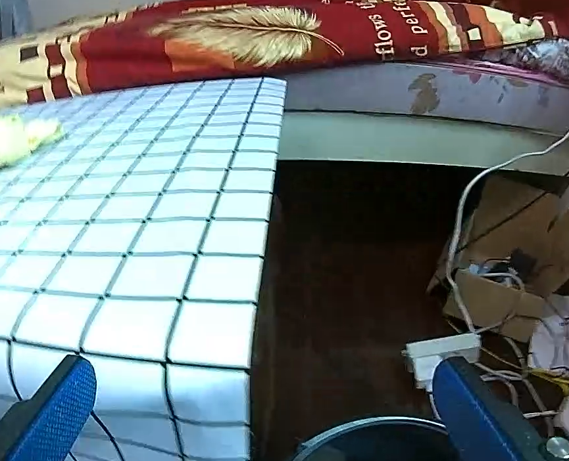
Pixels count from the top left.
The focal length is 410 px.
How far into the scene is the bed at <391, 86>, counting from the camera? I need it in millimetres.
About 659 mm.
I need the depth offset of pixel <414, 387> relative to pixel <180, 264>, please. I need it in millimetres.
About 410 mm.
What is the depth value of pixel <391, 21>? I need it in millimetres.
About 616 mm.
Pixel <516, 246> and pixel <300, 414>: which of them is farther from the lens?
Pixel <516, 246>.
Order pixel <78, 215> and pixel <212, 454> by distance to the camera: which is closest?
Pixel <212, 454>.
